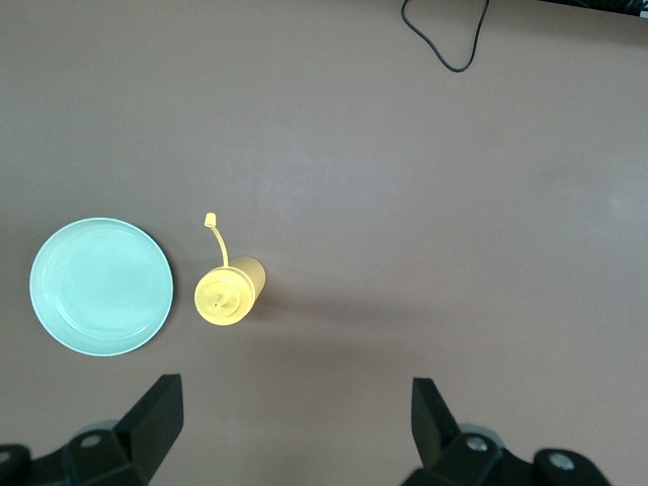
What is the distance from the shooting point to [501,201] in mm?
598

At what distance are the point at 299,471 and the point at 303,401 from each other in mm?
113

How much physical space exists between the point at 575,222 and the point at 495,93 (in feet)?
0.771

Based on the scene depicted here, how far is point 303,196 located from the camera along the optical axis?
1.914 ft

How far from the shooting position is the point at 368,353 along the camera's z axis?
60.0cm

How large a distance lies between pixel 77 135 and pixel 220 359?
390mm

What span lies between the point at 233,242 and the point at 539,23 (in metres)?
0.568

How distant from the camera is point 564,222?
1.984ft

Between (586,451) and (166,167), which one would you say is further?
(586,451)

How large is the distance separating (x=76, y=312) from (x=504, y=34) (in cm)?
76.0

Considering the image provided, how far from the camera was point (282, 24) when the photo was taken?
0.569 meters

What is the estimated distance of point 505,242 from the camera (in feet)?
1.974

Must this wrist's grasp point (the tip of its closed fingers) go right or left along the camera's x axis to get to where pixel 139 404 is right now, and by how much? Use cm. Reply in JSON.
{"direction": "left", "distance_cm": 4.9}

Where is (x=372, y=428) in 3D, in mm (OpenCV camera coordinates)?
(71, 286, 607)

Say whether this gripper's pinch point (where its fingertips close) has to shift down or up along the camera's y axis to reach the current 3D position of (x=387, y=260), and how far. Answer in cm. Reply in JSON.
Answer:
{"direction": "up", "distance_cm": 3.6}

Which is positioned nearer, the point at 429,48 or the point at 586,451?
the point at 429,48

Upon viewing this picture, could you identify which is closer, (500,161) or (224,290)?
(224,290)

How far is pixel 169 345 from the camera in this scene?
58.6 centimetres

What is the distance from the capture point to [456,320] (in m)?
0.604

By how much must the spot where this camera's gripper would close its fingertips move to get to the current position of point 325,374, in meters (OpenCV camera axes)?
(0.009, 0.138, 0.435)

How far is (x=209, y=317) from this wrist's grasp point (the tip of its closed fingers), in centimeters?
28.2

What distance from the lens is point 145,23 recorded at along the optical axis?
1.837ft

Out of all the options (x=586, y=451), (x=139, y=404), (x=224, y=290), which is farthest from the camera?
(x=586, y=451)

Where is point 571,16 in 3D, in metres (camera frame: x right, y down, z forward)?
(0.373, -0.347, 0.590)

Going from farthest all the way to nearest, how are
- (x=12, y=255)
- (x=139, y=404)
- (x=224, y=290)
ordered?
(x=12, y=255)
(x=224, y=290)
(x=139, y=404)

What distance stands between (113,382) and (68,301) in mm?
138

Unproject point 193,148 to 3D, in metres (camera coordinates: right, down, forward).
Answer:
(-0.194, -0.141, 0.572)
